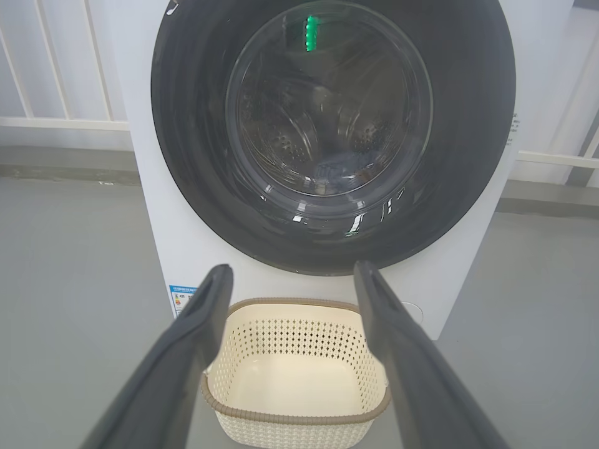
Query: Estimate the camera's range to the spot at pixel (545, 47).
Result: 35.6cm
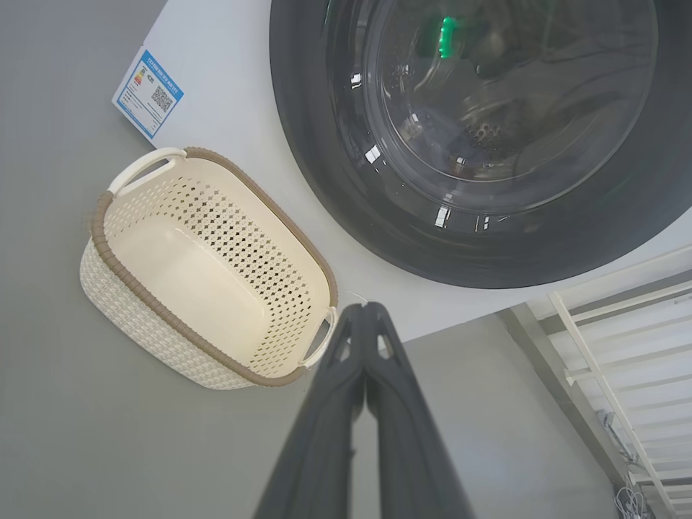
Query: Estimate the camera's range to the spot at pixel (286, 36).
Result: 34.2cm
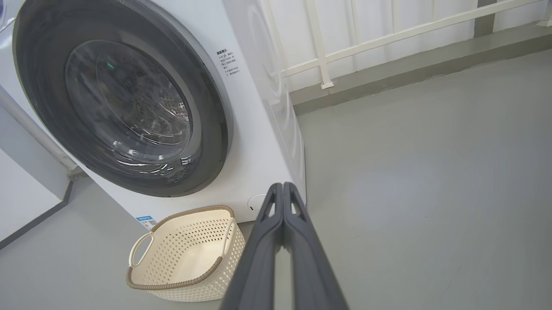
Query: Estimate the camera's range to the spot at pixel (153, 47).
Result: 34.5cm
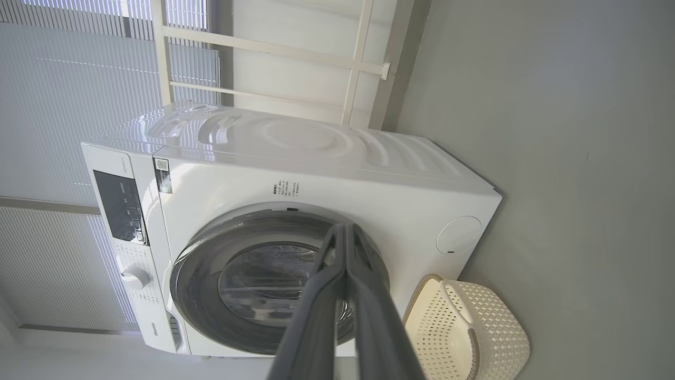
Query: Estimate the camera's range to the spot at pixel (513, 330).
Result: 40.6cm
